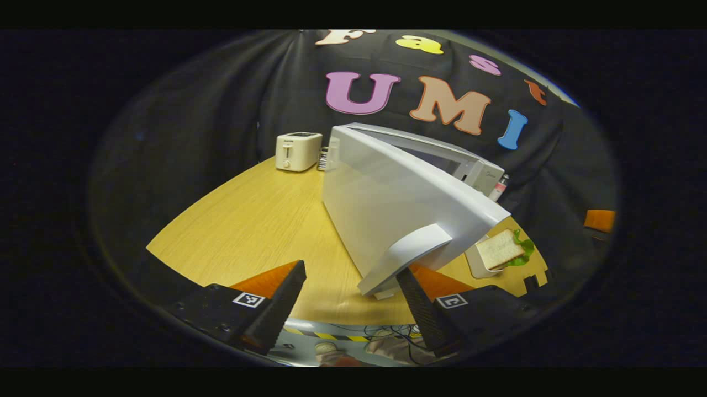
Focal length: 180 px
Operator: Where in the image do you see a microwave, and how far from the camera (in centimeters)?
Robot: (480, 171), 31.0 cm
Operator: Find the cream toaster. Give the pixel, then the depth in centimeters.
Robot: (299, 150), 55.7 cm
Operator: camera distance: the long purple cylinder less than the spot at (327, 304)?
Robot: long purple cylinder not found
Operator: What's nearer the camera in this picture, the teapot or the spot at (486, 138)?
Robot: not visible
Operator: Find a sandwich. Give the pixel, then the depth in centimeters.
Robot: (500, 248), 25.5 cm
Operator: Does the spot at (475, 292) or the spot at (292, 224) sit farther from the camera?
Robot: spot at (292, 224)
